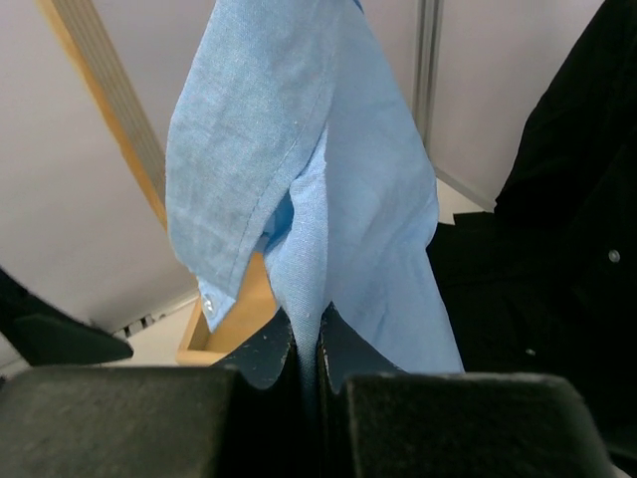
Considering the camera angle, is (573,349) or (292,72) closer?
(292,72)

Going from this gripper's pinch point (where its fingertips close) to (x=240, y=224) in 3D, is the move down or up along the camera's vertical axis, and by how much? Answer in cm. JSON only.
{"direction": "up", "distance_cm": 2.6}

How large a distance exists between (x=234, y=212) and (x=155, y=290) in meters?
0.628

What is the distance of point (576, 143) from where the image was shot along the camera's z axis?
1.562 feet

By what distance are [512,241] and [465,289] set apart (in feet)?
0.364

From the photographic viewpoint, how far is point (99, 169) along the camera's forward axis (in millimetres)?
522

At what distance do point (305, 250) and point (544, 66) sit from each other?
600 millimetres

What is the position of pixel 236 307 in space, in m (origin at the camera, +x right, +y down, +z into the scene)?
(-0.134, 0.106, 0.638)

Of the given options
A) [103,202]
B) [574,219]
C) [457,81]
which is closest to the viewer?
[574,219]

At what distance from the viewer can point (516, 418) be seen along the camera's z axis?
0.032m

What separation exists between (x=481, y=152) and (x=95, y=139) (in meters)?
0.629

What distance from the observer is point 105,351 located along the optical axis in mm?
270

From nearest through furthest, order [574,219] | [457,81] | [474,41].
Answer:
1. [574,219]
2. [474,41]
3. [457,81]

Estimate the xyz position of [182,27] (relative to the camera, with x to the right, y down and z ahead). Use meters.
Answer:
(-0.168, -0.265, 0.476)

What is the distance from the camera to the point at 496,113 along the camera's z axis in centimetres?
64.9

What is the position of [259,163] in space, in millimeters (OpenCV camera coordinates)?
(-17, -23, 112)

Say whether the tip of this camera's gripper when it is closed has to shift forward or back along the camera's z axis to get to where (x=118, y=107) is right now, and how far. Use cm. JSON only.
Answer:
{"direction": "forward", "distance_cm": 21.9}

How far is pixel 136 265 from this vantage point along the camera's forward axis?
0.645m

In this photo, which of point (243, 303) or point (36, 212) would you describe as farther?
point (243, 303)

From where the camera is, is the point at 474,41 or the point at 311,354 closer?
the point at 311,354

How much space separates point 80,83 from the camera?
453 millimetres

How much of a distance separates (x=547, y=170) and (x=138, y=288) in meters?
0.660

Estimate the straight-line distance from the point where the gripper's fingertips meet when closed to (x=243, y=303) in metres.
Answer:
0.514

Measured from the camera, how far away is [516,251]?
0.607 metres

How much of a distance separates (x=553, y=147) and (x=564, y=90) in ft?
0.235

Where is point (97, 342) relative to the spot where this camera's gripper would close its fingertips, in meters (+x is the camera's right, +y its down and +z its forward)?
(-0.150, 0.049, 0.118)

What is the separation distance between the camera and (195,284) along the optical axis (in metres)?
0.731
